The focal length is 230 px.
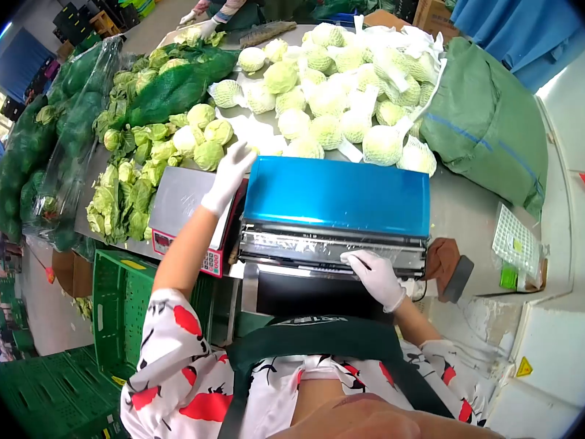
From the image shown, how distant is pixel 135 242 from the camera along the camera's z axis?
771 mm

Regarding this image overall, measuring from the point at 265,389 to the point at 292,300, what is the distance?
410mm

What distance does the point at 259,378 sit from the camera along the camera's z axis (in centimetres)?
21.0

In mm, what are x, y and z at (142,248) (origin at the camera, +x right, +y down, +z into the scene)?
(-620, 119, 777)

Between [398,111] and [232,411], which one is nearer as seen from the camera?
[232,411]

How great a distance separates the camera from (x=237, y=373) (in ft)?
0.74

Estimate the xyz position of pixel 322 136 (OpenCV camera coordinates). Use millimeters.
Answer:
(93, -260, 666)

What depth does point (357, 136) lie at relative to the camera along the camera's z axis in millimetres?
678

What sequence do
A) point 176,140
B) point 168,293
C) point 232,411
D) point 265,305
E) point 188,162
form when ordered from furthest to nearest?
1. point 188,162
2. point 176,140
3. point 265,305
4. point 168,293
5. point 232,411

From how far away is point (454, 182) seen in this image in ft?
2.23

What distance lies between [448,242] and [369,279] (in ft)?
1.55

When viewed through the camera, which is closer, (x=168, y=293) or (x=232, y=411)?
(x=232, y=411)

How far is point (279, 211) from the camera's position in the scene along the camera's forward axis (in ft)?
1.87

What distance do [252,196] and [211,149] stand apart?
0.27 metres

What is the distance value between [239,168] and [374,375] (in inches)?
16.68

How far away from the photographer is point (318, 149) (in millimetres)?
663

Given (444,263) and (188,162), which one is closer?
(444,263)

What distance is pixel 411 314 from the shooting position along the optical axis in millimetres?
356

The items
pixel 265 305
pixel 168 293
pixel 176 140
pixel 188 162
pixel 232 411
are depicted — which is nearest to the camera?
pixel 232 411

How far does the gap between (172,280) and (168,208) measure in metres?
0.40

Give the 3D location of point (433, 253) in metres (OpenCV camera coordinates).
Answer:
(0.467, 0.115, 0.640)

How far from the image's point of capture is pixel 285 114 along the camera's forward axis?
2.310ft

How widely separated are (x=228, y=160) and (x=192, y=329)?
1.099 feet
